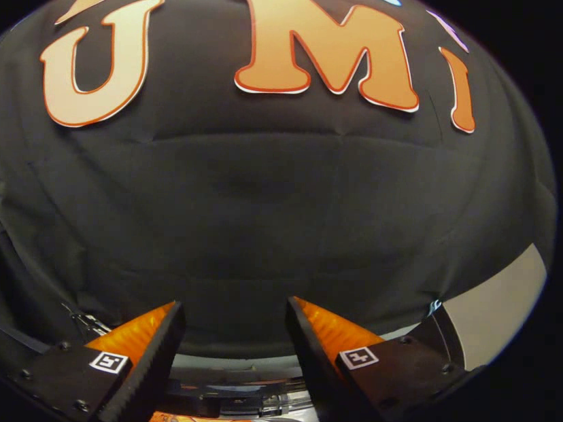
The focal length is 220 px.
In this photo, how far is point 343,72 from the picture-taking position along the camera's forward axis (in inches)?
12.69

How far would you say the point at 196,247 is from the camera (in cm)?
45.8

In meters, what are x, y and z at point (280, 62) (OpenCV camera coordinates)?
(0.016, -0.289, 0.301)

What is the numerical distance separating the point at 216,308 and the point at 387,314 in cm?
61.5

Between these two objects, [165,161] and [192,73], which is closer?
[192,73]

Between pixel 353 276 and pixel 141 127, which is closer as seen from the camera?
pixel 141 127

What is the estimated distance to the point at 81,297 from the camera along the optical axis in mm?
451

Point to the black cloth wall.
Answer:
[243, 196]

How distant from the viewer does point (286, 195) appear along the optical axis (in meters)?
0.43

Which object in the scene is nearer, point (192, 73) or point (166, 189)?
point (192, 73)

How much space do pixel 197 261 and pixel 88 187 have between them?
32.4 cm

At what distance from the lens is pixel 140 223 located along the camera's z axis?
41.2cm

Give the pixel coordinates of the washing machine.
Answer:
(236, 393)

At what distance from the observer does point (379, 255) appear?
1.800 ft

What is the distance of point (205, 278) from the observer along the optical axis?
1.648ft

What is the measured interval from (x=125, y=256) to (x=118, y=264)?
47 mm

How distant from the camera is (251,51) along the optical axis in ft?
0.93

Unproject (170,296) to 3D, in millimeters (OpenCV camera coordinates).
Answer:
(-296, 274, 516)

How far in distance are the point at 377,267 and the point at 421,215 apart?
20.5 cm
